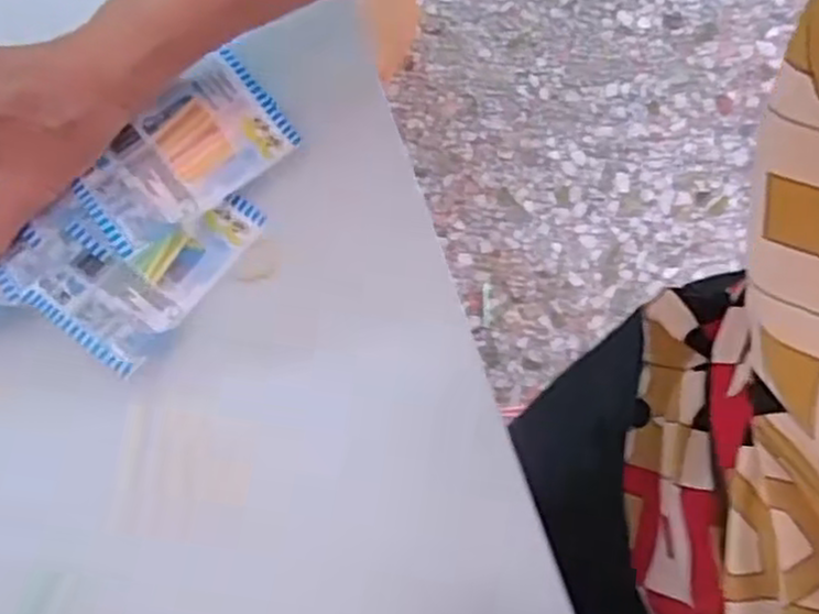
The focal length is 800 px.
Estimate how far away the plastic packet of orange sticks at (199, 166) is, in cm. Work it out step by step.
Edges: (91, 224), (268, 94)
Real size ≈ 10.5 cm
Size in the image = √((268 - 91)² + (224 - 94)²) = 220 px
Distance from the camera = focal length × real size / size in the image = 800 × 10.5 / 220 = 38.2 cm
